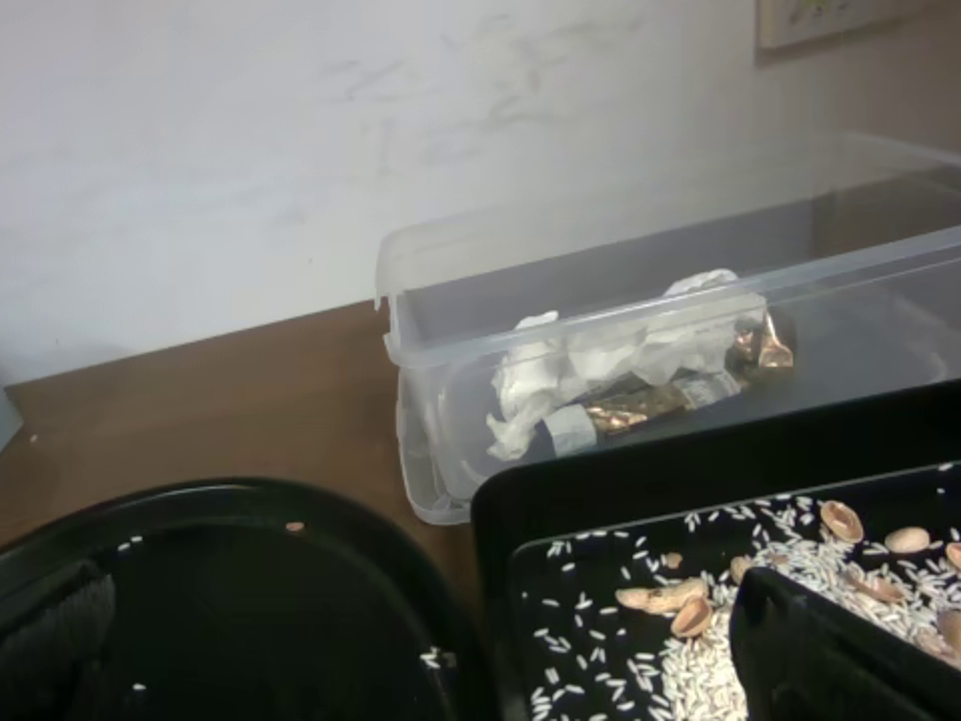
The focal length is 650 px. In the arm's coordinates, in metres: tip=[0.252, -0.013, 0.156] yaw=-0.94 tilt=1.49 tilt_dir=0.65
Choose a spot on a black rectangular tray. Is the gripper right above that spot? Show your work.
Black rectangular tray: at (857, 451)
Spot straight below the gripper: below the image
Gap right in the image ≈ 0.174 m
Gap up in the image ≈ 0.176 m
Image right, in the arm's axes = (cos(yaw), sin(yaw)) = (cos(-0.94), sin(-0.94)) = (0.590, -0.808)
Image up, in the arm's axes = (-sin(yaw), cos(yaw)) = (0.808, 0.590)
Move = gap right × image right + gap up × image up = 0.174 × (0.590, -0.808) + 0.176 × (0.808, 0.590) = (0.245, -0.037) m
New position = tip + move = (0.252, -0.013) + (0.245, -0.037) = (0.497, -0.050) m
Distance to move = √(0.245² + (-0.037)²) = 0.248 m
Lined up (within 0.02 m)? 0.248 ≥ 0.02, so no
